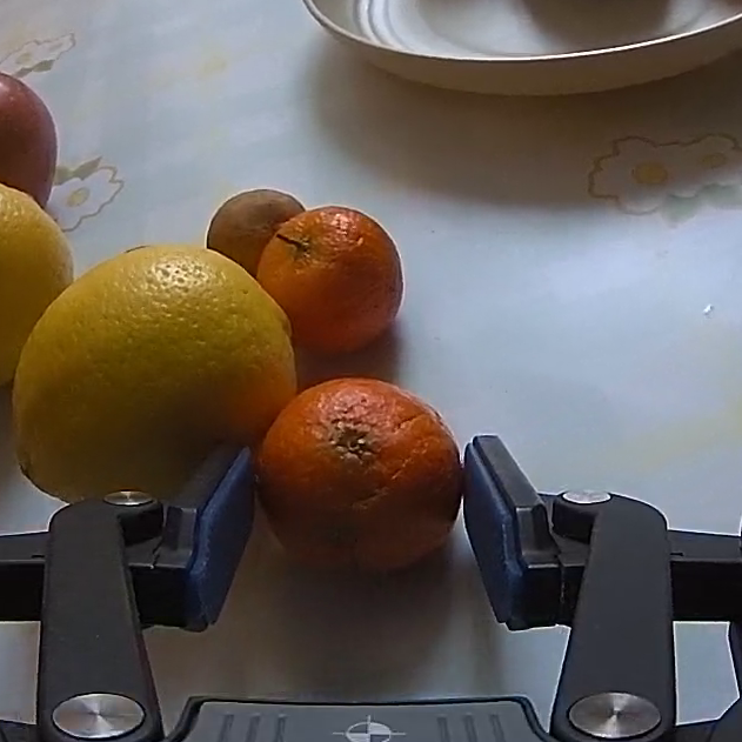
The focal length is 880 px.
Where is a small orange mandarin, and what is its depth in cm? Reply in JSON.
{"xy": [359, 473], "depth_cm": 13.4}
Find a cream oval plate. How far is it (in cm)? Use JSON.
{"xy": [400, 20], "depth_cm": 31.9}
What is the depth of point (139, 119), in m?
0.330
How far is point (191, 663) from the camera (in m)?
0.166
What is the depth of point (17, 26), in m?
0.443
